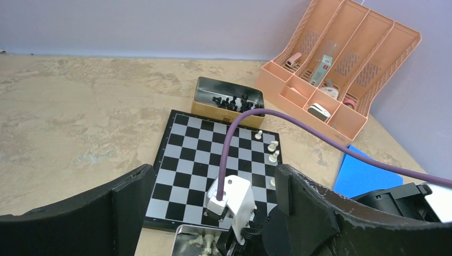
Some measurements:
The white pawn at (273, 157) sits 40.8 centimeters from the gripper's fingertips.
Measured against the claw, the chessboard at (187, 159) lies left.
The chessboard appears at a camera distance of 48.0 centimeters.
